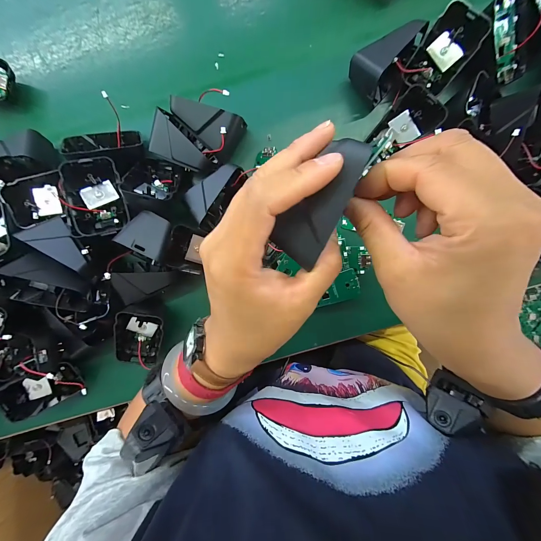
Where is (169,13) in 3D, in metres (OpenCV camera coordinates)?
(-0.108, -0.276, 0.279)

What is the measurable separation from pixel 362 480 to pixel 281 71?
14.73 inches

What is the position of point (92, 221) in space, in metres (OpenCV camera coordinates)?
(-0.160, -0.044, 0.233)

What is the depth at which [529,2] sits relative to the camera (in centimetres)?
23.2

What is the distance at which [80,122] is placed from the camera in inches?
11.97

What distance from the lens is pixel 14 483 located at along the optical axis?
1.718 feet

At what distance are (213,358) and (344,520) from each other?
0.11 meters

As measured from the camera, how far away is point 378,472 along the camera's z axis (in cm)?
16.2

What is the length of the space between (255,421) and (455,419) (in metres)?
0.15

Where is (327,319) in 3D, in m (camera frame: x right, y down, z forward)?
(0.062, 0.054, 0.284)

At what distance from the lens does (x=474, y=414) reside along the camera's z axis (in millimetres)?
185

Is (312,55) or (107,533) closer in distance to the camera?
(107,533)

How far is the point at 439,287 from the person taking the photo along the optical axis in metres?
0.12

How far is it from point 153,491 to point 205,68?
1.284 feet

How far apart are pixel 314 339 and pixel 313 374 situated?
4.0 centimetres

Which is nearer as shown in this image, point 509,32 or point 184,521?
point 184,521

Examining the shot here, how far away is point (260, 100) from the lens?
293mm

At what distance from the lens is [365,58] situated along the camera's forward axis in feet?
0.78

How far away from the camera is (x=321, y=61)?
0.915 ft

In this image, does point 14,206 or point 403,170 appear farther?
point 14,206

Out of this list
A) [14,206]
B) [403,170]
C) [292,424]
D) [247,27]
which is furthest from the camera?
[247,27]

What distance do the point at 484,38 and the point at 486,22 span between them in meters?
0.01

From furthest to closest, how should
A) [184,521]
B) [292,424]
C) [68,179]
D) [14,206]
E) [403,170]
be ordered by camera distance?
[14,206] > [68,179] > [292,424] > [184,521] > [403,170]
